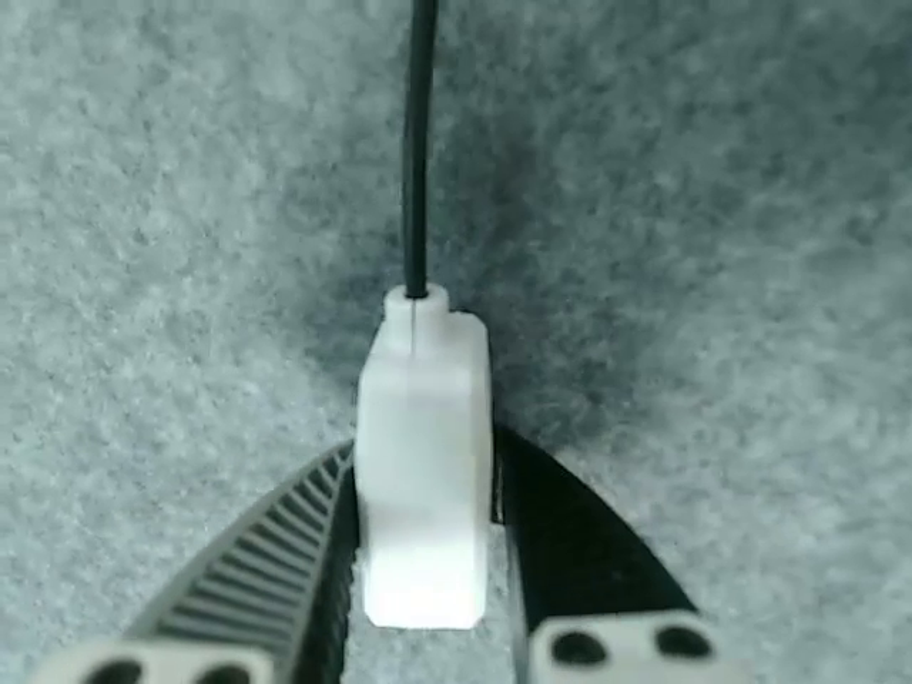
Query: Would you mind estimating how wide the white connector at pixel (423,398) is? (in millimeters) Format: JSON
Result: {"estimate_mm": 23}
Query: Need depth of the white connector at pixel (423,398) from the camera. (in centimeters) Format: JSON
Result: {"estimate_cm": 9.9}
